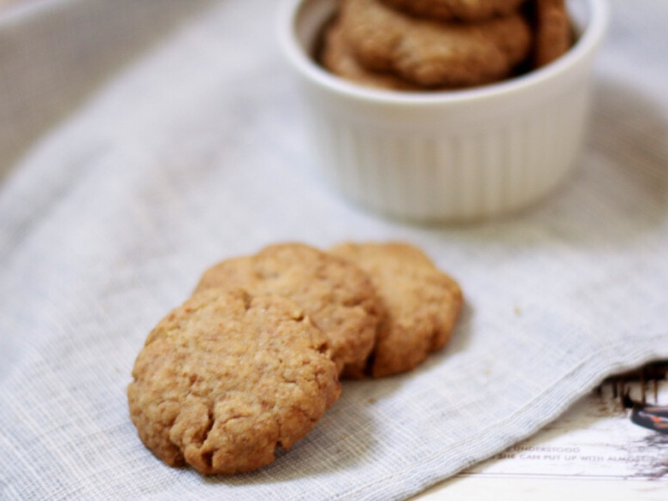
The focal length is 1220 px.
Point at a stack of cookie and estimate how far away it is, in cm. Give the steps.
Pixel: (281, 346)
Edge pixels: (133, 420), (440, 271)
Size in the image = √((440 − 133)² + (420 − 271)²) = 341 px
True size ≈ 9.5 cm
Distance = focal length × true size ÷ size in the image = 1220 × 9.5 ÷ 341 = 34.0 cm
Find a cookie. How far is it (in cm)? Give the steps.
Pixel: (231, 382)
Edge pixels: (133, 420), (327, 342)
Size in the image = √((327 − 133)² + (420 − 342)²) = 209 px
True size ≈ 5.6 cm
Distance = focal length × true size ÷ size in the image = 1220 × 5.6 ÷ 209 = 32.7 cm
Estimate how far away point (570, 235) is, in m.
0.41
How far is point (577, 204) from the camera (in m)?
0.42
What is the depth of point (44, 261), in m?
0.41
